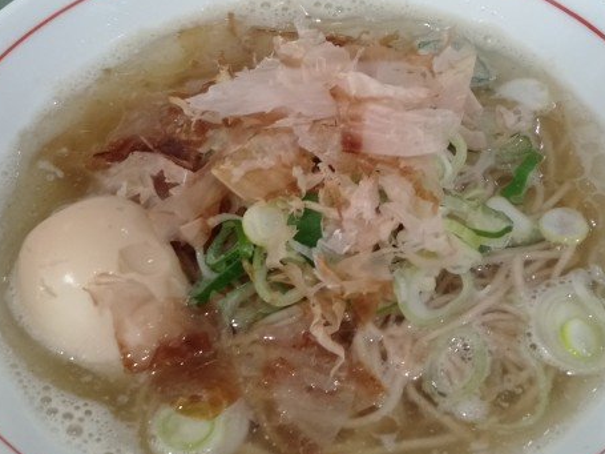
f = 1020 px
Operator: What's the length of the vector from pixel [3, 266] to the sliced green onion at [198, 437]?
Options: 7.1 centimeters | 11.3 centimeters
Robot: 7.1 centimeters
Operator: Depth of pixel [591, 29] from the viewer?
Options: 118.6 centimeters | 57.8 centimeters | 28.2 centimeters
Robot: 28.2 centimeters
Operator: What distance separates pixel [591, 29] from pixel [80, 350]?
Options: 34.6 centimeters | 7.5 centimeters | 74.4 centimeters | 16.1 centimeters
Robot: 16.1 centimeters
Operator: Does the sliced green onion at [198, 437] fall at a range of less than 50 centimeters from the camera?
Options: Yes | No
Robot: Yes
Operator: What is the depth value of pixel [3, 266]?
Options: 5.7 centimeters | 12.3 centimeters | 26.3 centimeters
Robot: 26.3 centimeters
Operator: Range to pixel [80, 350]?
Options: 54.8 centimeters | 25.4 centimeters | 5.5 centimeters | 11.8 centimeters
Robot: 25.4 centimeters
